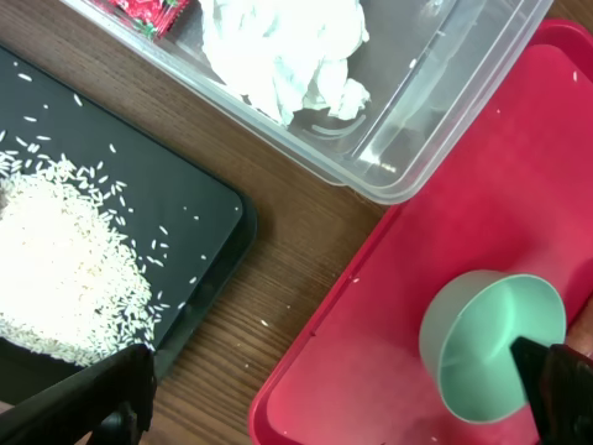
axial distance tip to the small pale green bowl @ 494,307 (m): 0.203
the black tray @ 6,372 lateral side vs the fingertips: left
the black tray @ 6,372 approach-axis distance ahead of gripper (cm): 12.7
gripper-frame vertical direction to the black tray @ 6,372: down
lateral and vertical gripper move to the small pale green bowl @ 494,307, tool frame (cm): right: 12.2, then down: 14.1
